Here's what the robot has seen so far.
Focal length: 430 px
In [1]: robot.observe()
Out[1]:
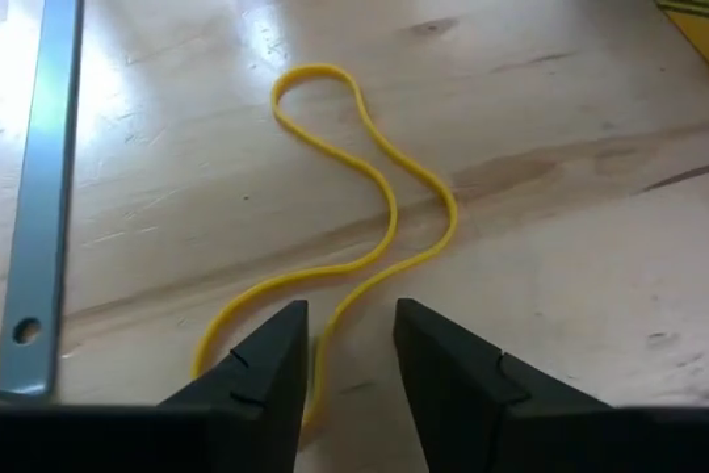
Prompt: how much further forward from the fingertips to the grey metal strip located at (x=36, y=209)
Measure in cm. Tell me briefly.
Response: Roughly 2.9 centimetres.

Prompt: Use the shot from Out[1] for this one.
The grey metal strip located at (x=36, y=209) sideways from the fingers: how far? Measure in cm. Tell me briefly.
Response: Looks like 9.7 centimetres left.

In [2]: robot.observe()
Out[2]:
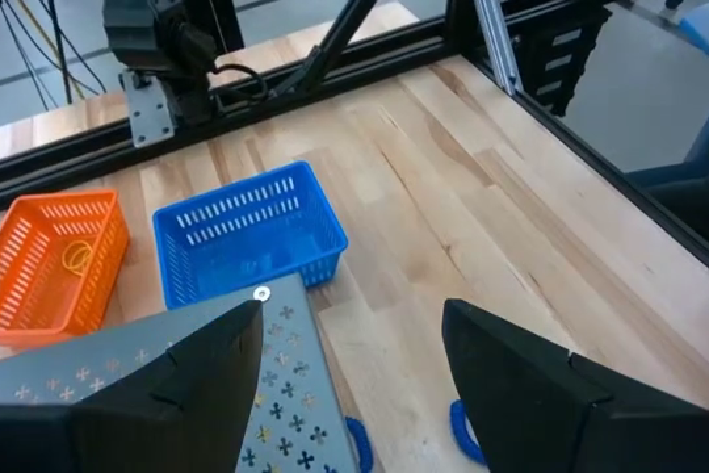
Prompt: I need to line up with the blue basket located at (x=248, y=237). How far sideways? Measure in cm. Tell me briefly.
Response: Maybe 8.0 centimetres left.

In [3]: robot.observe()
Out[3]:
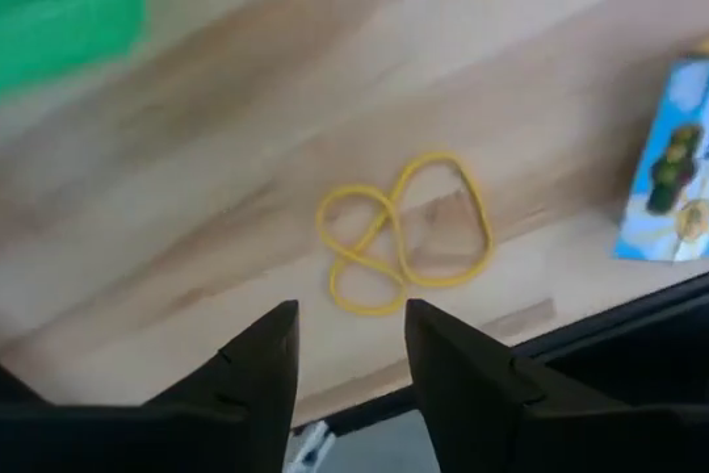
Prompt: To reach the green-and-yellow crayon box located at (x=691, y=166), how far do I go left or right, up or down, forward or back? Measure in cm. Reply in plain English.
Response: 11.4 centimetres right, 3.1 centimetres up and 4.4 centimetres forward in the hand's frame.

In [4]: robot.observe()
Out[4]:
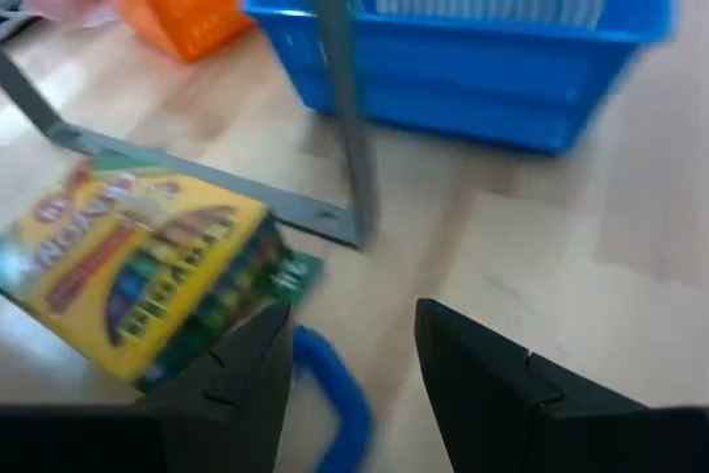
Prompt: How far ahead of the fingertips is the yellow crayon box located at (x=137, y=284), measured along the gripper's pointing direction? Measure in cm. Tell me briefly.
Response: 2.9 centimetres along the approach axis.

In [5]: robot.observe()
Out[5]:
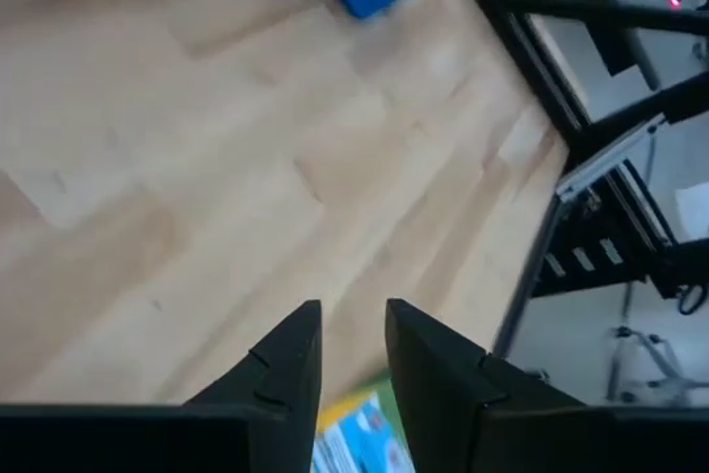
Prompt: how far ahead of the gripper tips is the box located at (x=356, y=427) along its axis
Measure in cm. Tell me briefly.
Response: Something like 9.2 centimetres.

